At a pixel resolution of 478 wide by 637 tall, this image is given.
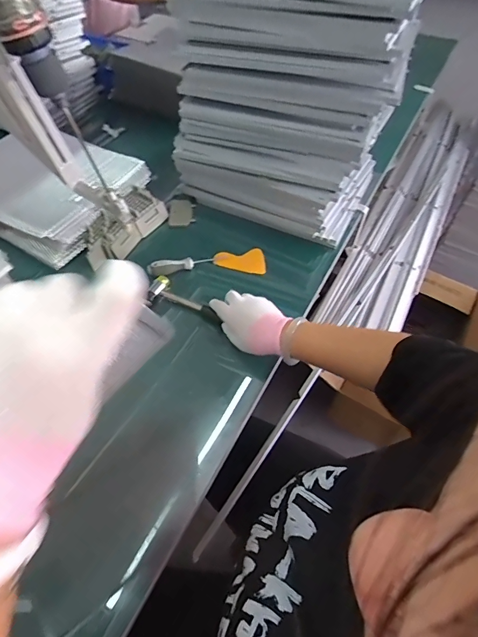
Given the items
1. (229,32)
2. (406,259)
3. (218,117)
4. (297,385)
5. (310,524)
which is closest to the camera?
(310,524)

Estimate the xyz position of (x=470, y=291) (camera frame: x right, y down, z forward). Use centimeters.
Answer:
(69.3, -8.2, 115.2)

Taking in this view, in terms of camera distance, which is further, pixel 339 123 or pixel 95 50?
pixel 95 50

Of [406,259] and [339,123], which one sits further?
[406,259]

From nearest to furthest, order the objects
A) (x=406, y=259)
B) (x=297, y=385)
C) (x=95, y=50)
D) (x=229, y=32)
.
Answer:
(x=229, y=32), (x=297, y=385), (x=406, y=259), (x=95, y=50)

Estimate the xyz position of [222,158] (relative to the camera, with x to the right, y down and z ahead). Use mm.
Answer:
(-33, -306, 737)

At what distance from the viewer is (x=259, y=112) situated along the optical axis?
64.7 cm

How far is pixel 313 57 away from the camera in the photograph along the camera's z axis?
1.868 feet

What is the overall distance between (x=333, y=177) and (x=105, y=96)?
83.4cm

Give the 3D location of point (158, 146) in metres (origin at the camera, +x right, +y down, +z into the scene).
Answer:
(-0.255, -0.546, 1.217)

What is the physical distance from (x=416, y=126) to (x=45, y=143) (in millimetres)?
1301

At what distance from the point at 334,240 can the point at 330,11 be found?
0.386 metres

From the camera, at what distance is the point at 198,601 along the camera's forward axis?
0.672 metres

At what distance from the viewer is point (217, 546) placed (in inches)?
28.56

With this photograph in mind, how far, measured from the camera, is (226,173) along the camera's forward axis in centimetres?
76.5

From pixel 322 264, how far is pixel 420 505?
49.1 centimetres

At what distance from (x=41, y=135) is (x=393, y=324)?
31.27 inches

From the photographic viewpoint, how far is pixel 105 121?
1.208 m

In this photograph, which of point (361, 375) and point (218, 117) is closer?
point (361, 375)

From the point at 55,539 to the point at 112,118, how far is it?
113.8 centimetres

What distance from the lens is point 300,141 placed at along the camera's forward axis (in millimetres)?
653

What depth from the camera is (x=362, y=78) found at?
56.1cm

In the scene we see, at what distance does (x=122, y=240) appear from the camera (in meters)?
0.766
